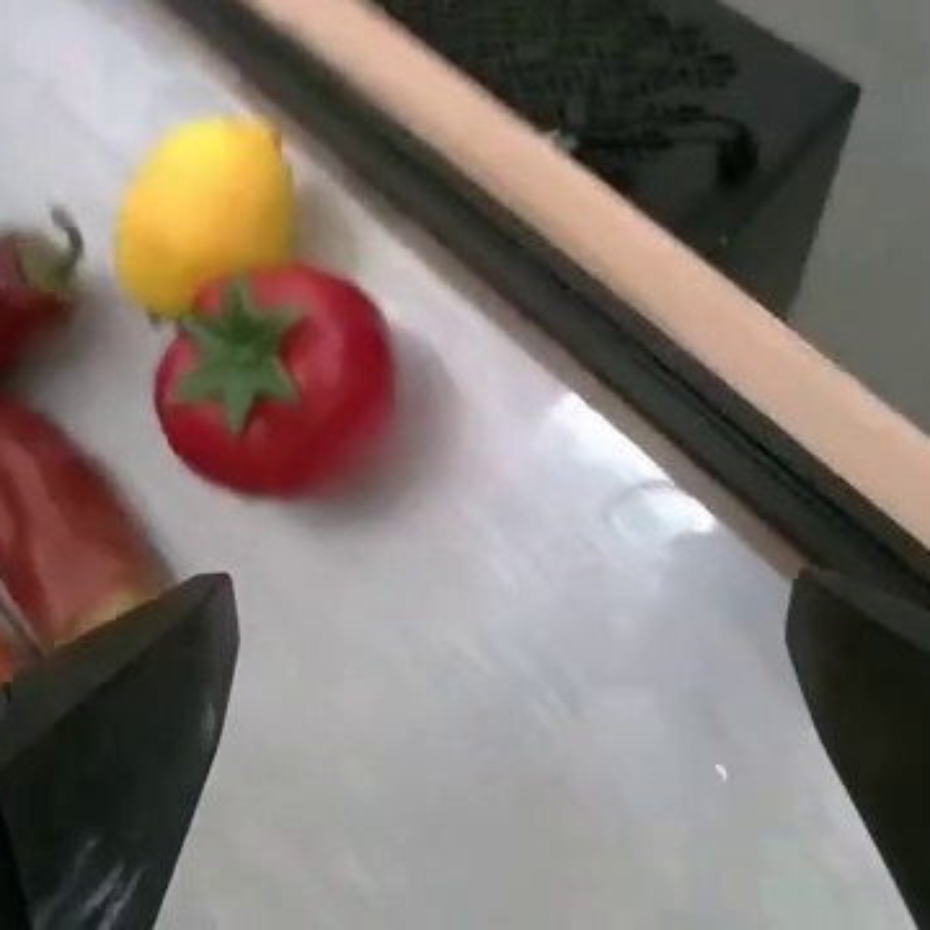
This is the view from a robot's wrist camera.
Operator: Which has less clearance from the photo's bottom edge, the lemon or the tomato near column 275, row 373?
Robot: The tomato.
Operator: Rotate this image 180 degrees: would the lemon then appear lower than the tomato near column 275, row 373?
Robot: Yes.
